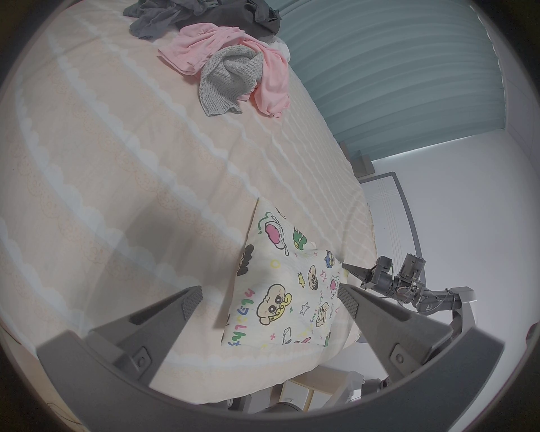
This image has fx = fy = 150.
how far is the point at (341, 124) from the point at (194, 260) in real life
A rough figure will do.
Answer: Approximately 1669 millimetres
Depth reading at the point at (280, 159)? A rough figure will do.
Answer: Approximately 307 millimetres
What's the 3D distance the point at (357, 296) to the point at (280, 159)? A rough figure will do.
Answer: Approximately 292 millimetres
